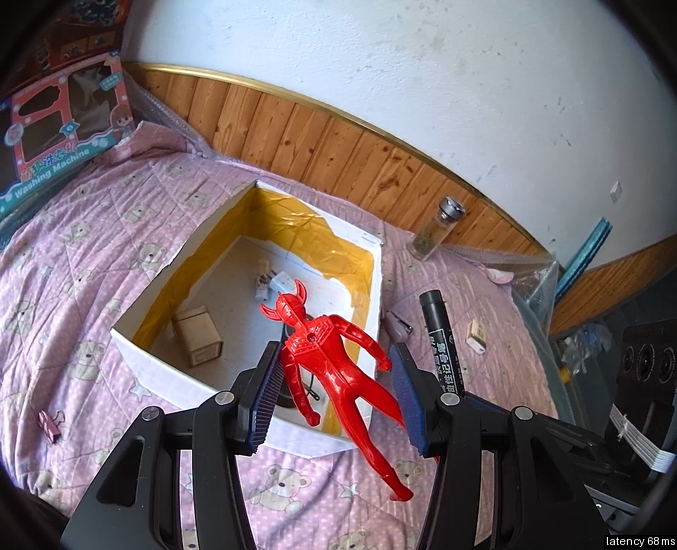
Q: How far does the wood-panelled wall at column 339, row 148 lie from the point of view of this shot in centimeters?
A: Along the camera's viewing axis, the wood-panelled wall at column 339, row 148 is 61.5 cm out.
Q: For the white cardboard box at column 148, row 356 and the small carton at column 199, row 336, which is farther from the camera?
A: Between the white cardboard box at column 148, row 356 and the small carton at column 199, row 336, the one lying at greater depth is the small carton.
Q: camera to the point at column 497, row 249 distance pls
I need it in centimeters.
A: The point at column 497, row 249 sits 84.7 cm from the camera.
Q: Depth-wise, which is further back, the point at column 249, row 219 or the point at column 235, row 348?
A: Comparing how far the point at column 249, row 219 and the point at column 235, row 348 are from the camera, the farther is the point at column 249, row 219.
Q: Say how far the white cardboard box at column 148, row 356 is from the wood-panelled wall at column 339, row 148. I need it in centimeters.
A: The real-world distance between the white cardboard box at column 148, row 356 and the wood-panelled wall at column 339, row 148 is approximately 62.8 cm.
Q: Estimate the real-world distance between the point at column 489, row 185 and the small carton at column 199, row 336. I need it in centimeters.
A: A string stretched from the point at column 489, row 185 to the small carton at column 199, row 336 would measure 84.2 cm.
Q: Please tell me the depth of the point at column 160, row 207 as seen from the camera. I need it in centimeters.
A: Seen from the camera, the point at column 160, row 207 lies at a depth of 40.4 cm.
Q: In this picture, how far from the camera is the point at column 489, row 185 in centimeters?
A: The depth of the point at column 489, row 185 is 67.7 cm.
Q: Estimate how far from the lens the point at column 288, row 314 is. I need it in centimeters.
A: The camera is separated from the point at column 288, row 314 by 11.8 cm.
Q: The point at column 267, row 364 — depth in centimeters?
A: The distance from the camera to the point at column 267, row 364 is 9.7 cm.
